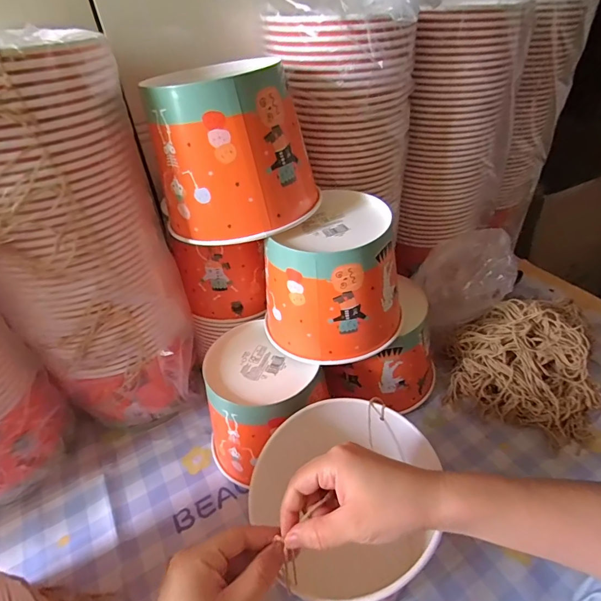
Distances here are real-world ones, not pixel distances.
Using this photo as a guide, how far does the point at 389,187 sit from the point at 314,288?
0.200 metres

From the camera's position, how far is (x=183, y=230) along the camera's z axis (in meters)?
0.395

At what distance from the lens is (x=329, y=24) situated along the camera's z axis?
359 mm

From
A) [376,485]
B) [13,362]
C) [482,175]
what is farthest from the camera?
[482,175]

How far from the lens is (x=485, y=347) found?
0.537 meters

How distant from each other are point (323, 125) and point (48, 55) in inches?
9.72

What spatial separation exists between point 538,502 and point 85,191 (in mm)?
414

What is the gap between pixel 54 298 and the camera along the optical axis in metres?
0.365

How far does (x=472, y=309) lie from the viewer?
564mm

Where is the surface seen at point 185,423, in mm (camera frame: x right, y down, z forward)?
(-157, 169, 548)

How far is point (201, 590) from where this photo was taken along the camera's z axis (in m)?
0.238

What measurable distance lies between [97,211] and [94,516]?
1.141 ft

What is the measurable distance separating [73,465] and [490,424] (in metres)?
0.543

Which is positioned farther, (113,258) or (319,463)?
(113,258)

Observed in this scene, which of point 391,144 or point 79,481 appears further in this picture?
point 79,481

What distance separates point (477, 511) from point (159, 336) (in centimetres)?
34.4

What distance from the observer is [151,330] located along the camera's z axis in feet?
1.421

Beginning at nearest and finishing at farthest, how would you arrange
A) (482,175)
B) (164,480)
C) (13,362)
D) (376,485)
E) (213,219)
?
(376,485)
(213,219)
(13,362)
(164,480)
(482,175)

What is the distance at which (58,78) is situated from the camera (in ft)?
0.946

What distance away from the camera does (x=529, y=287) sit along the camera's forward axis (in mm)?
746

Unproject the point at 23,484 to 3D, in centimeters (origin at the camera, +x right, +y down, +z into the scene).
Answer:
(-30.7, 20.4, 45.2)

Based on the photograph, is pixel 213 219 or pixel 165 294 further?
pixel 165 294

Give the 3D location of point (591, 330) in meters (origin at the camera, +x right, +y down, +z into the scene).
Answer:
(0.458, 0.047, 0.596)
